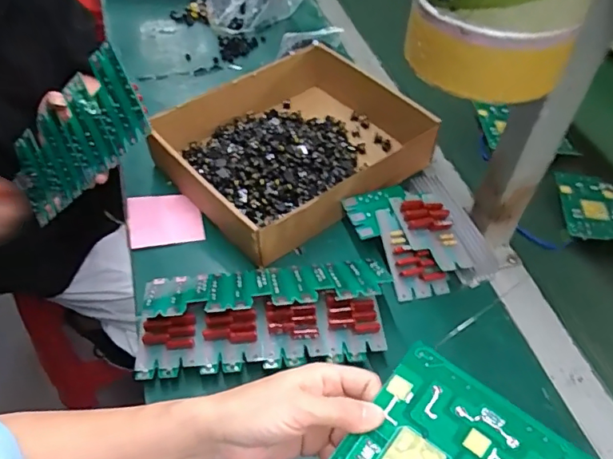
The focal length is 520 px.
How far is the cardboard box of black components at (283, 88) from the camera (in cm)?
67.9
